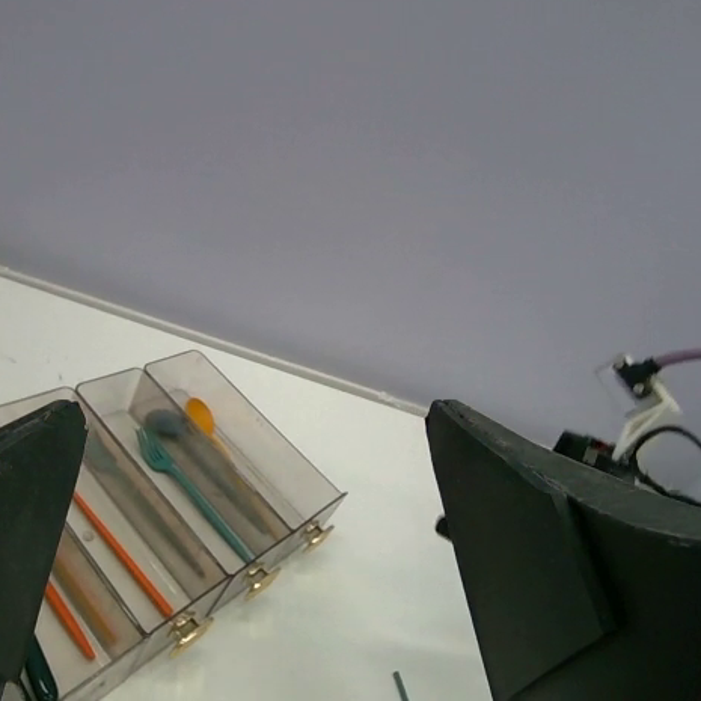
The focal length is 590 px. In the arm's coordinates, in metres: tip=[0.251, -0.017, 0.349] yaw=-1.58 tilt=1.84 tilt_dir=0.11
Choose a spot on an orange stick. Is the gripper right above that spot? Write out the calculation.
Orange stick: pixel (103, 531)
Where the gripper would land: below the image
Error right in the image ≈ -0.014 m
Error up in the image ≈ 0.205 m
Image right, in the arm's axes = (cos(yaw), sin(yaw)) = (cos(-1.58), sin(-1.58)) = (-0.009, -1.000)
Image up, in the arm's axes = (-sin(yaw), cos(yaw)) = (1.000, -0.009)
Move = error right × image right + error up × image up = -0.014 × (-0.009, -1.000) + 0.205 × (1.000, -0.009) = (0.205, 0.012) m
Target = tip + move = (0.251, -0.017) + (0.205, 0.012) = (0.456, -0.005) m
Distance to move = √(0.205² + 0.012²) = 0.205 m
Lined up (within 0.02 m)? 0.205 ≥ 0.02, so no
